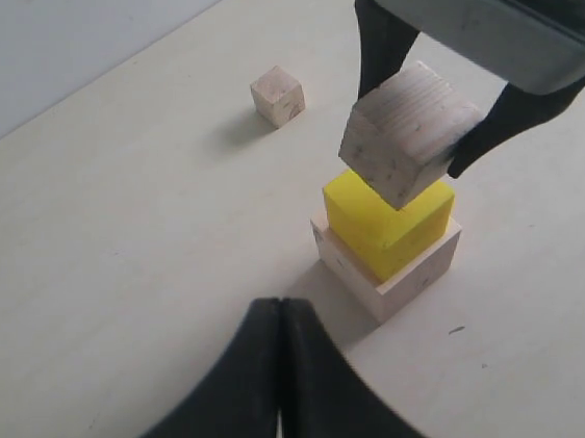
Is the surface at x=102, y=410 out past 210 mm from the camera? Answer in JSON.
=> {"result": true}
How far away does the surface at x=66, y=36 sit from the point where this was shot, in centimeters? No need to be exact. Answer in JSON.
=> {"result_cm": 56}
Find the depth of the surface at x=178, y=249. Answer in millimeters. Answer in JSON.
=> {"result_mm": 493}
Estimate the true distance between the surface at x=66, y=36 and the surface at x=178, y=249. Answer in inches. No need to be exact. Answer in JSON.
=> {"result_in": 11}
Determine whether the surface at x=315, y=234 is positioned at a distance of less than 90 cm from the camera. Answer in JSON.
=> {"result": true}
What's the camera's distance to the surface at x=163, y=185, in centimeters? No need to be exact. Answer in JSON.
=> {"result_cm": 53}
